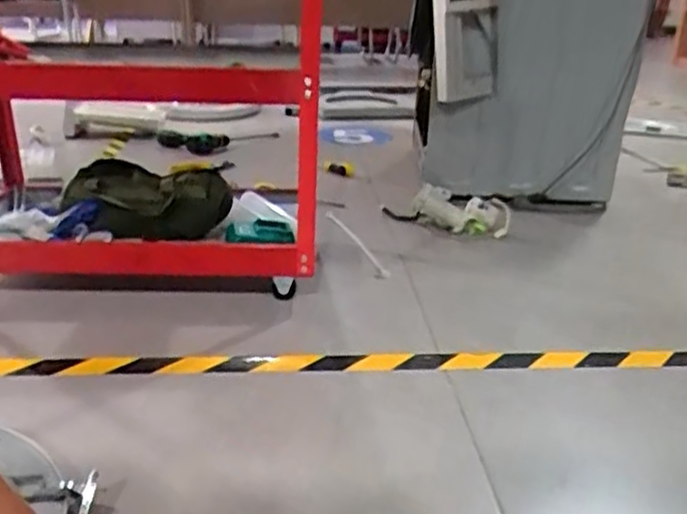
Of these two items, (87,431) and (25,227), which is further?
(25,227)

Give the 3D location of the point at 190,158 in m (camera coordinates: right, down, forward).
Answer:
(-0.457, -0.295, 2.092)

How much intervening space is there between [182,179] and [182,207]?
0.051 metres

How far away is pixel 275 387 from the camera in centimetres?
98.9

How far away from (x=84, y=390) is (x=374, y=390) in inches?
15.74

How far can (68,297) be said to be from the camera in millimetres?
1266

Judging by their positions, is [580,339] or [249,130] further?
[249,130]

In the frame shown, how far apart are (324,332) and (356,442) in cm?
31.1

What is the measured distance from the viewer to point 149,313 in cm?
122.8

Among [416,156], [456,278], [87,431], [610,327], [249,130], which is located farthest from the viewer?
[249,130]

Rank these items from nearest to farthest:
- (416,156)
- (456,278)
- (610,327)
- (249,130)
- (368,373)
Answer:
(368,373)
(610,327)
(456,278)
(416,156)
(249,130)

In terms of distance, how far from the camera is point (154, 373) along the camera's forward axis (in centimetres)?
102.7

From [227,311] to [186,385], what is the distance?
222 mm

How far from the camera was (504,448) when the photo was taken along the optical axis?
90.9 centimetres

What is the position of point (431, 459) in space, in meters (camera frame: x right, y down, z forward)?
(0.108, 0.248, 0.862)

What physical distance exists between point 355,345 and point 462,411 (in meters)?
0.246

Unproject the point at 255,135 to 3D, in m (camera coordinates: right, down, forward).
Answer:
(-0.323, -0.447, 2.581)

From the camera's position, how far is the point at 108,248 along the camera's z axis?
4.164ft

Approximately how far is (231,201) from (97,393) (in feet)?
1.569

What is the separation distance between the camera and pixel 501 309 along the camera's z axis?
123.5 centimetres

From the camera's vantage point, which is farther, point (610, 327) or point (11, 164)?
point (11, 164)

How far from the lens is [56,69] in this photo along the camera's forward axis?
1.174m

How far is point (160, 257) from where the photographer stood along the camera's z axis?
1.252 metres
